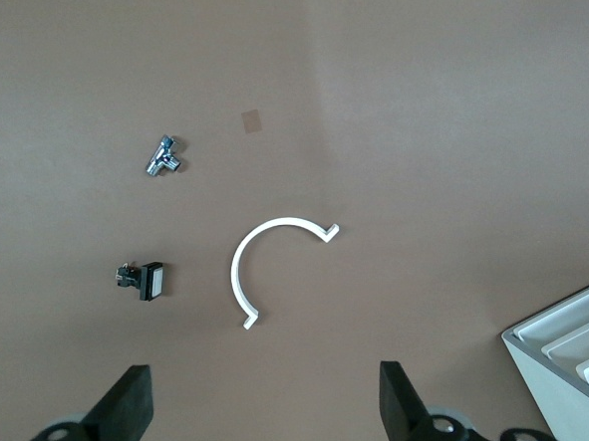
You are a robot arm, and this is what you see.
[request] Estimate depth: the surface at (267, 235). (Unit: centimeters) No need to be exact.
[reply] around 56 cm
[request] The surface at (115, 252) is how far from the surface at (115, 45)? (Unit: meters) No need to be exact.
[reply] around 0.29 m
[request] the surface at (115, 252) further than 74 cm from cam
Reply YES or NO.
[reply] NO
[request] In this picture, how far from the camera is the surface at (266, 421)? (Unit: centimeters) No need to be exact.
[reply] around 59 cm
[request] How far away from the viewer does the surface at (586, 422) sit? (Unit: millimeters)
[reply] around 451 mm
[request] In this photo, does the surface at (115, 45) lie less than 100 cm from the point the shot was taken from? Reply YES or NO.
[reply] YES
